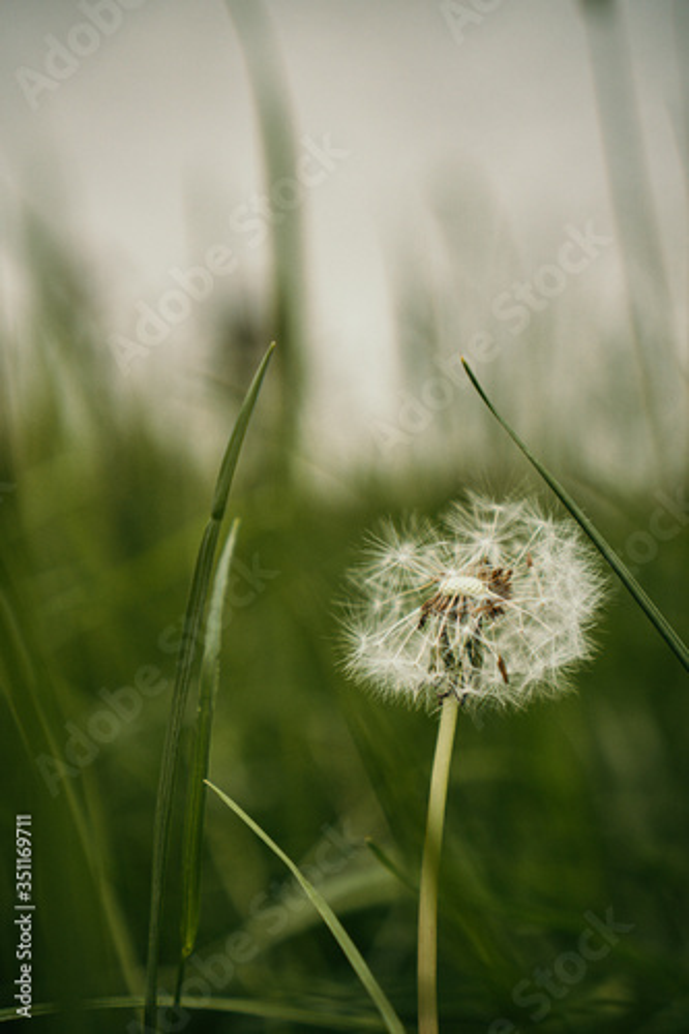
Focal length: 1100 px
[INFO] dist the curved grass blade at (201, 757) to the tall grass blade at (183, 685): 0.5 inches
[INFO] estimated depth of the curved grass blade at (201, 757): 6.7 inches
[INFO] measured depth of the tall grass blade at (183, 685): 6.6 inches
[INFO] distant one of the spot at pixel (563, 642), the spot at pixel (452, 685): the spot at pixel (563, 642)
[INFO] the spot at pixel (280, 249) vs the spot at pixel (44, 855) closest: the spot at pixel (44, 855)
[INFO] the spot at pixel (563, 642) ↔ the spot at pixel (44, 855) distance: 4.1 inches
